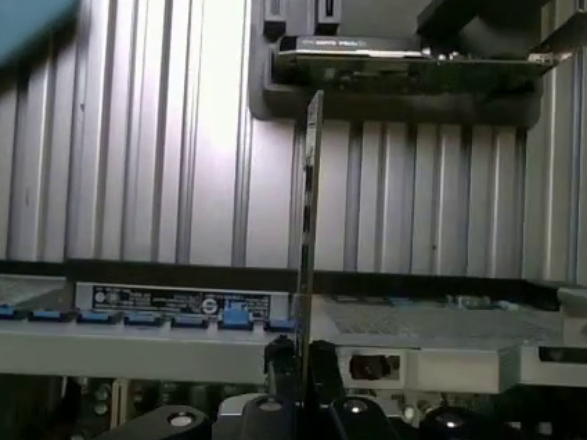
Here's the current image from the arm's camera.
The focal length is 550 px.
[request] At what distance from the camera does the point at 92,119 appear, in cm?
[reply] 36.9cm
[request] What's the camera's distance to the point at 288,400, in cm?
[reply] 11.6cm
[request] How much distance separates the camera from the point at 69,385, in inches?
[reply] 12.3in
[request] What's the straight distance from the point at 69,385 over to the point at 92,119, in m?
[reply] 0.177m
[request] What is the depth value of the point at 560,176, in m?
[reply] 0.399m
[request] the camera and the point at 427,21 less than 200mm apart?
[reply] no
